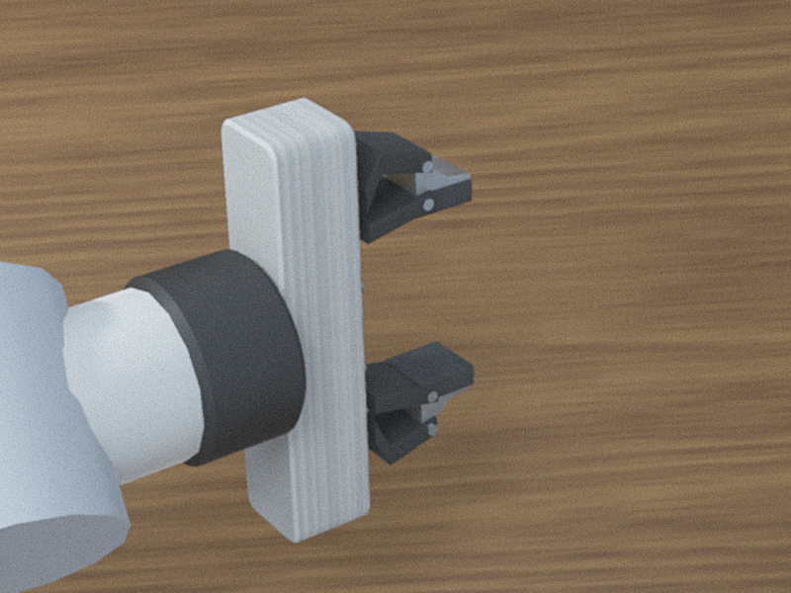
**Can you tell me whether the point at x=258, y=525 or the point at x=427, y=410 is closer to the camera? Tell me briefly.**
Going with the point at x=427, y=410.

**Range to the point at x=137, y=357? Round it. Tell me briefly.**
Estimated at 68cm.

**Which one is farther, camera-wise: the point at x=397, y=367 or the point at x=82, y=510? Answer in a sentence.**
The point at x=397, y=367 lies farther out.

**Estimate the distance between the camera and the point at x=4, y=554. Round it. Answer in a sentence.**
I'd estimate 65cm.

